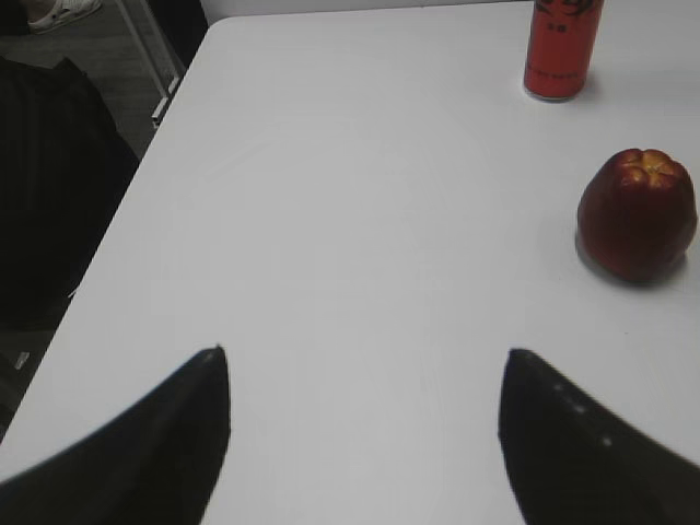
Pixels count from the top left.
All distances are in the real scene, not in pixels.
### How far are the spot at pixel (111,266) and the spot at pixel (503,501) from each other?
About 32.0 centimetres, straight-line.

### Estimate how far from the lens the spot at pixel (111,266) is.
Around 41.9 centimetres.

### I'd like the distance from the camera to the spot at pixel (503,501).
Estimated at 29.8 centimetres.

### From the camera's point of view, which is nearer: the spot at pixel (583,322) or the spot at pixel (86,176)?
The nearer one is the spot at pixel (583,322).

### From this vantage point, how far off is the spot at pixel (626,352)?
34.0 centimetres from the camera.

### Find the depth of the spot at pixel (509,303).
About 36.7 centimetres from the camera.

### Work out how far the spot at pixel (489,167) is from the camera's viewpoint.
Roughly 44.6 centimetres from the viewpoint.

